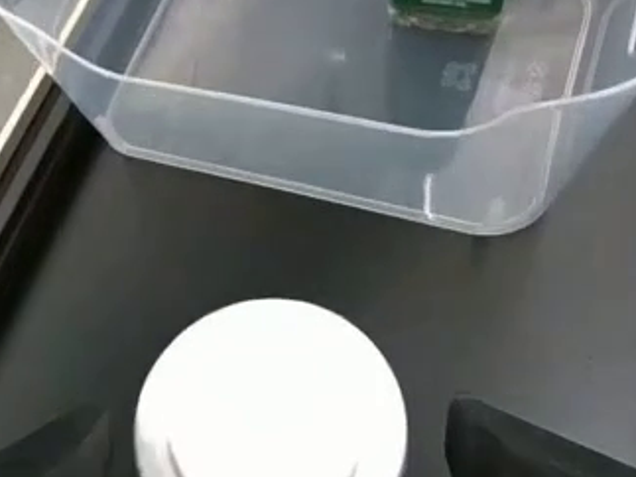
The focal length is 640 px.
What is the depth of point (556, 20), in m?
0.24
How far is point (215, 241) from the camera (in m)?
0.24
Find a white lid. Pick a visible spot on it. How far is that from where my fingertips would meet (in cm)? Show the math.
Where the fingertips would meet: at (283, 424), depth ≈ 11.0 cm
White lid: at (268, 412), depth ≈ 10.2 cm
Forward = object depth - fingertip depth = 10.2 - 11.0 = -0.8 cm
Right of the fingertips ≈ -0.3 cm
Down from the fingertips ≈ -0.3 cm
Straight-line distance = √(forward² + right² + down²) = √((-0.8)² + (-0.3)² + (-0.3)²) = 0.9 cm
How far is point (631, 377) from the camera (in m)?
0.19
